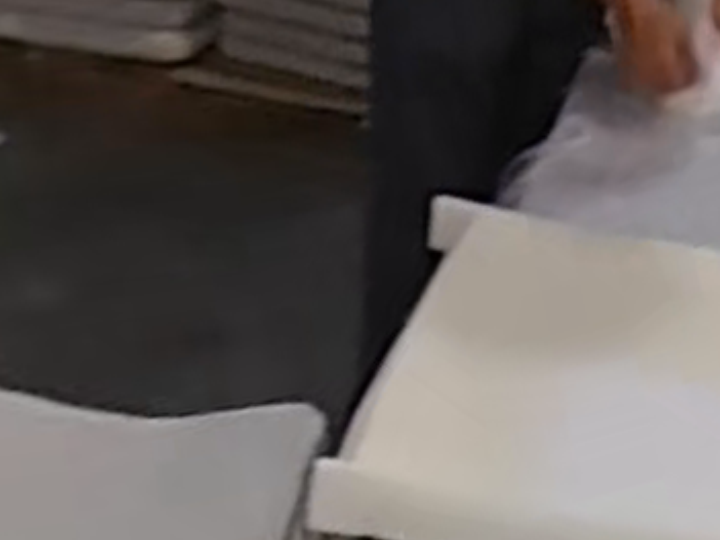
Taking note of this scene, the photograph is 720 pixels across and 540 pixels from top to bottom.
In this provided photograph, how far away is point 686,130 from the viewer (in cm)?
184.6

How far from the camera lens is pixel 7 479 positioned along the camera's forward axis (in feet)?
5.099

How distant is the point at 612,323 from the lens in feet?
4.642

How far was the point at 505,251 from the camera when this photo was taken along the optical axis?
4.973 ft

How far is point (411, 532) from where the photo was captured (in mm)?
1185

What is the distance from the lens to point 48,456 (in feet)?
5.080

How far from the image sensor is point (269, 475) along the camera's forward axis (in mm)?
1514

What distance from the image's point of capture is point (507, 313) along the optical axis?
1427mm
